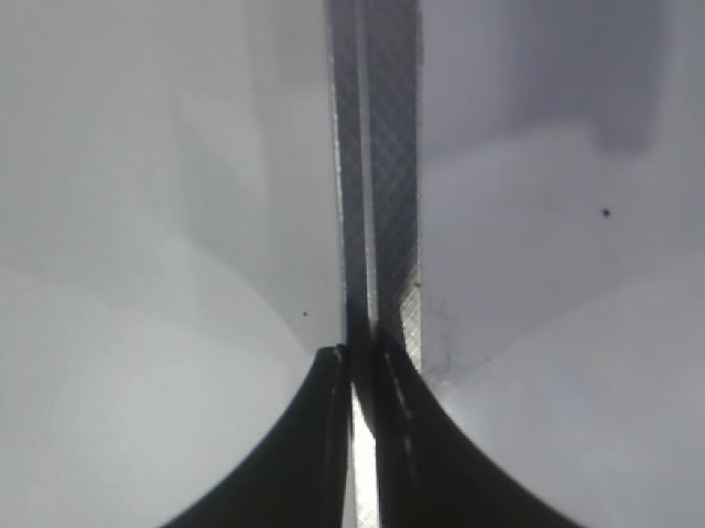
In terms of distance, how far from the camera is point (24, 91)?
109 millimetres

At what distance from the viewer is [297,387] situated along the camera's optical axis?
0.136 metres

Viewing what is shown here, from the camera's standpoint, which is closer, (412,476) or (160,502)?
(412,476)

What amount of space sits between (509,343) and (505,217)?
0.033 m

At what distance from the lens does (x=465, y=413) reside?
14.0 cm

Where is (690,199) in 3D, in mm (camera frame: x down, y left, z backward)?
(-10, -73, -119)

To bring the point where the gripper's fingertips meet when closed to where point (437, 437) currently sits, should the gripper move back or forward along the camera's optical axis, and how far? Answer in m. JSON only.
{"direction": "back", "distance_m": 0.038}

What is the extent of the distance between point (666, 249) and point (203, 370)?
11.2cm

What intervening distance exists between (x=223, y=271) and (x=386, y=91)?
0.176ft

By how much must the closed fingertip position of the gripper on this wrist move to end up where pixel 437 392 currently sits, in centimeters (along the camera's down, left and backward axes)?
(0.2, -1.9, -1.7)

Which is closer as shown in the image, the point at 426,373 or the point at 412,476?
the point at 412,476

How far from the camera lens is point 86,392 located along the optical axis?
0.446ft

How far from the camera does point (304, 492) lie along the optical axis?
67 millimetres

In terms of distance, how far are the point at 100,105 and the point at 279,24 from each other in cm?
4.0

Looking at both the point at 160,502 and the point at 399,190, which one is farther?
the point at 160,502

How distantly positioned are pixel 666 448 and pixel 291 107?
13.1cm

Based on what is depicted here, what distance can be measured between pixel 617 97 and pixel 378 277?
0.204 ft

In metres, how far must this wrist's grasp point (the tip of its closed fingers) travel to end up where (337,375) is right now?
0.023

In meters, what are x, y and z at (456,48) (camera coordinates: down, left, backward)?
(-0.039, -0.021, -0.107)

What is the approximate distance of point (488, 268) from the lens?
125mm

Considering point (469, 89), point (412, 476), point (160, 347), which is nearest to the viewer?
point (412, 476)

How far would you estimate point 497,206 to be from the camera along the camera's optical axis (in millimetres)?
119

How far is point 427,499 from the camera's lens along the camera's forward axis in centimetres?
6.6

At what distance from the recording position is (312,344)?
0.432 feet

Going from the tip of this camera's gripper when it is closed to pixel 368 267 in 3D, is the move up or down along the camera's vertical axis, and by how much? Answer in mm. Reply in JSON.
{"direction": "up", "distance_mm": 30}

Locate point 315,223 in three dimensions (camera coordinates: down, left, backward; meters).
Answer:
(-0.005, 0.008, -0.120)

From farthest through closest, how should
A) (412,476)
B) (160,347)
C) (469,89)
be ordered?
(160,347) → (469,89) → (412,476)
